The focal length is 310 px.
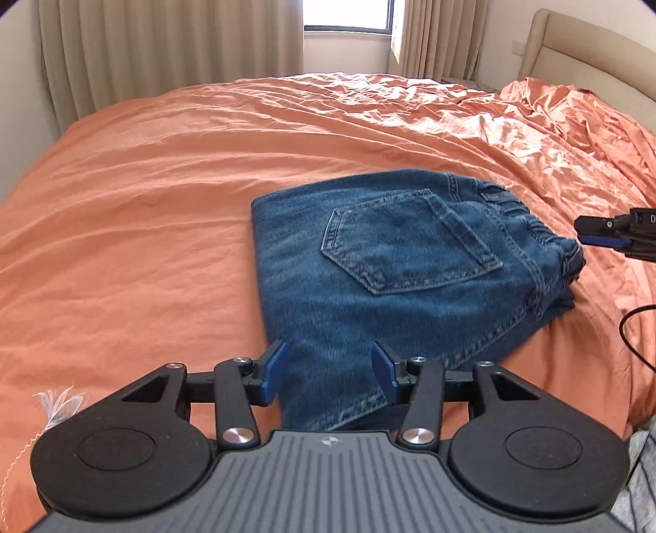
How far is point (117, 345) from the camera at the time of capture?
218 millimetres

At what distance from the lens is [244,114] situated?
23.58 inches

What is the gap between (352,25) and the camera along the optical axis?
4.788 feet

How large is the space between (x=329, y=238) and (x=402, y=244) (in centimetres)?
6.7

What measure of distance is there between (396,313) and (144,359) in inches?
8.02

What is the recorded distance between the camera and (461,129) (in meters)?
0.60

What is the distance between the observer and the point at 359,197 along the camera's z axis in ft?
1.09

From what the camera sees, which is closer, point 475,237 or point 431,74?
point 475,237

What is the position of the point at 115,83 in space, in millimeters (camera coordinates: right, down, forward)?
(-1103, -977, 1072)

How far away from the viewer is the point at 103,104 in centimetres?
112.2

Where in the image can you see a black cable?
[621, 329]

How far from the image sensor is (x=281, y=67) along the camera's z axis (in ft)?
4.36

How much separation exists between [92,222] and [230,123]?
35.9 centimetres

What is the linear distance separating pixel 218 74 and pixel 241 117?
1034mm

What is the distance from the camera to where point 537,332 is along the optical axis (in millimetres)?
242

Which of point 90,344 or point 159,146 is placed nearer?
point 90,344

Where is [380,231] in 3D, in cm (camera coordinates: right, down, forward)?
(4.8, -3.9, 28.9)

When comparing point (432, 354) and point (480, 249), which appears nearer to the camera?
point (432, 354)

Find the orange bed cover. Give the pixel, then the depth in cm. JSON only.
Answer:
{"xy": [164, 205], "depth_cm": 36.0}

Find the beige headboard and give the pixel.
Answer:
[582, 53]
